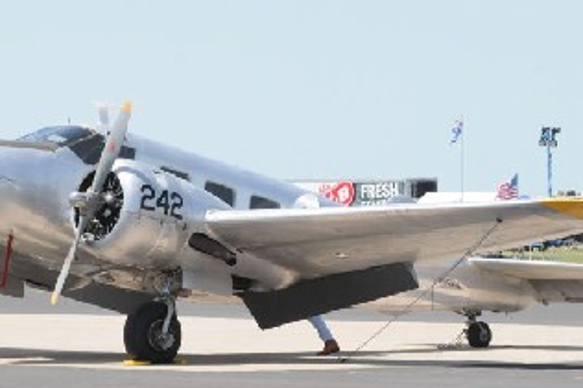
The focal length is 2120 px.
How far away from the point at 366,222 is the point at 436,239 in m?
1.53

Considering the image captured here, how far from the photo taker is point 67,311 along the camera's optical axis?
188ft

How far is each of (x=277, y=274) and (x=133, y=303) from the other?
3.21 meters

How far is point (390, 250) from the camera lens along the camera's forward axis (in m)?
33.8

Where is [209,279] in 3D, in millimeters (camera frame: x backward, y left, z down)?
(-33425, 1296, 1355)

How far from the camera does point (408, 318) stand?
5269 cm

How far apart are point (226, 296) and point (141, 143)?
9.34ft

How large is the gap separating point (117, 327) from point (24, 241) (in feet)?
43.5

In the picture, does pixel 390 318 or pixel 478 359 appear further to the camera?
pixel 390 318

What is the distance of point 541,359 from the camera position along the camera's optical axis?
34.3 meters

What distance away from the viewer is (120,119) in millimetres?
32288

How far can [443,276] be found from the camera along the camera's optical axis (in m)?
37.5

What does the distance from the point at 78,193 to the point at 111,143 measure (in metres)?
0.96

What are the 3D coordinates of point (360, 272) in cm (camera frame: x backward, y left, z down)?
(-3497, -114, 129)

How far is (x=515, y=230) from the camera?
105 ft

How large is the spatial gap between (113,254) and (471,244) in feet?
19.1

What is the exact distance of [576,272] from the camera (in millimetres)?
36944

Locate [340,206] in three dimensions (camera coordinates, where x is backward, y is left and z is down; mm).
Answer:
(-33972, -782, 192)

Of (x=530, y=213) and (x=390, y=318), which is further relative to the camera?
(x=390, y=318)

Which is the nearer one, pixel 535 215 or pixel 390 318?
pixel 535 215

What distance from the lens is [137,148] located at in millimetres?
33413
